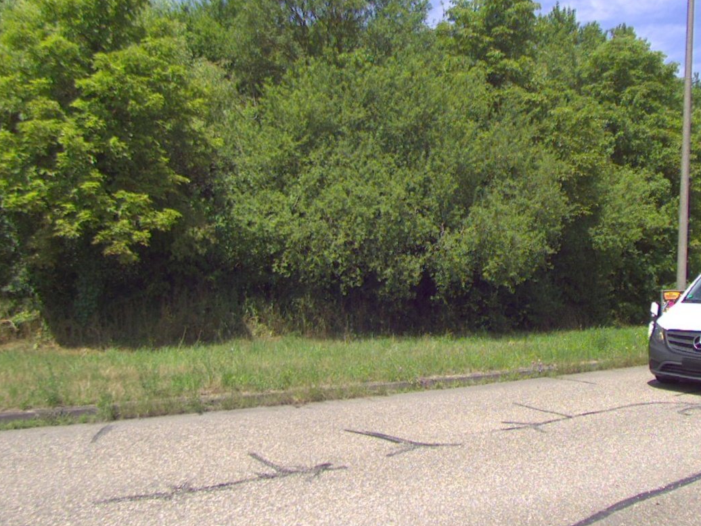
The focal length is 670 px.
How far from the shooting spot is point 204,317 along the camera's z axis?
14.3 metres

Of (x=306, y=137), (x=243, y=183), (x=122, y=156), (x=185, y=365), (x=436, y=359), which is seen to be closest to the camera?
(x=185, y=365)

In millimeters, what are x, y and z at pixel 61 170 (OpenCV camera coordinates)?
(-5062, -1543, 11867)

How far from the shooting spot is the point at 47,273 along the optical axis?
13.7 metres

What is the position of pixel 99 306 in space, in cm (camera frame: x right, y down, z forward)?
(-537, 89, 1444)

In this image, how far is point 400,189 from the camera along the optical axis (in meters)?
13.6

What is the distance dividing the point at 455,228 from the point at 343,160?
9.06 feet

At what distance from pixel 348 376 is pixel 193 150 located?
9.23 m

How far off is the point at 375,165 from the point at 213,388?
787 cm

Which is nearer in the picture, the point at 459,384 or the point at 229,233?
the point at 459,384

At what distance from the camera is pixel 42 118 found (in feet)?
38.4

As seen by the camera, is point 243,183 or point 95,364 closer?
point 95,364

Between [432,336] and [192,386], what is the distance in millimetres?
7939

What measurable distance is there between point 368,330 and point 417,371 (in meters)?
7.28

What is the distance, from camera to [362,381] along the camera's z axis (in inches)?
333

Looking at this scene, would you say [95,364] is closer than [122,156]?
Yes

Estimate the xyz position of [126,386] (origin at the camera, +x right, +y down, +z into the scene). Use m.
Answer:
(-2.48, 1.32, 7.43)

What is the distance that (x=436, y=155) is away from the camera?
14.2 meters

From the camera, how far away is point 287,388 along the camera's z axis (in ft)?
25.9

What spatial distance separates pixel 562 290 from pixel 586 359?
8.71 metres

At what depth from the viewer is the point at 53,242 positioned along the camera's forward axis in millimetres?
13805

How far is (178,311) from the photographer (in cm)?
1435

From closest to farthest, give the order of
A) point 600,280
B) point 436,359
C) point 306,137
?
point 436,359 → point 306,137 → point 600,280
